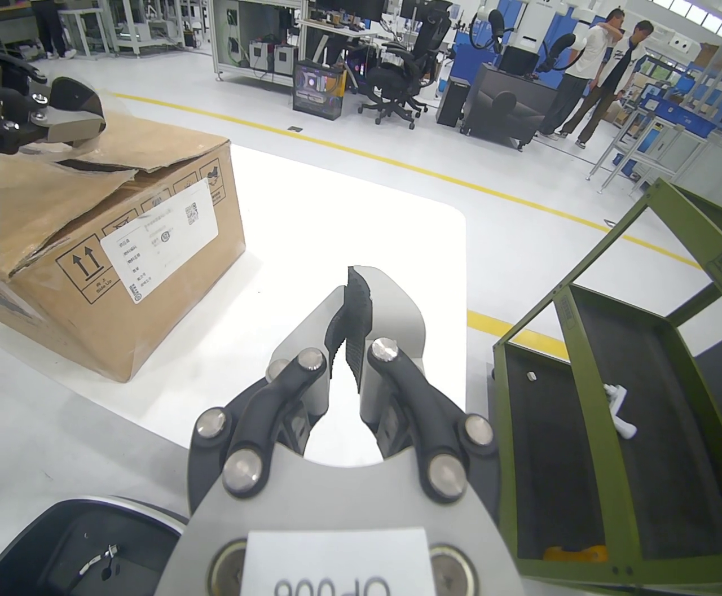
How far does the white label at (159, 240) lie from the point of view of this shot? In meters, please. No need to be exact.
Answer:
0.26 meters
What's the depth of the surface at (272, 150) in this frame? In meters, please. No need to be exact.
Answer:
2.10 meters
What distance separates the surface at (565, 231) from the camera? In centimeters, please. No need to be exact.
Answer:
206 centimeters
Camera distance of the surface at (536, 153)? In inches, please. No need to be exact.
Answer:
129 inches
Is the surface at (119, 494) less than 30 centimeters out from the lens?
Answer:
no
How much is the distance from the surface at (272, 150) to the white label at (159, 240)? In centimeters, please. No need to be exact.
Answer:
217 centimeters
